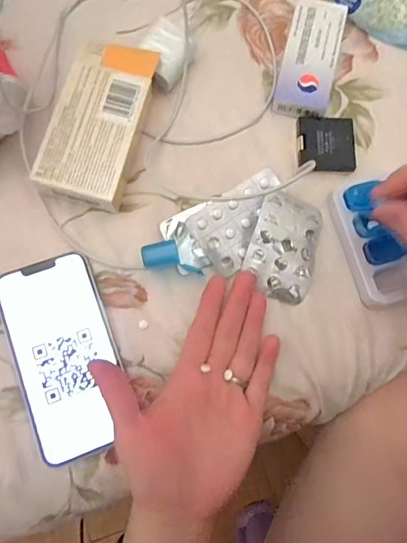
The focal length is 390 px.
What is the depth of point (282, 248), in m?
0.30
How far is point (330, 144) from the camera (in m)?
0.33
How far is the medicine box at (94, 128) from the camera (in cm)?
31.7
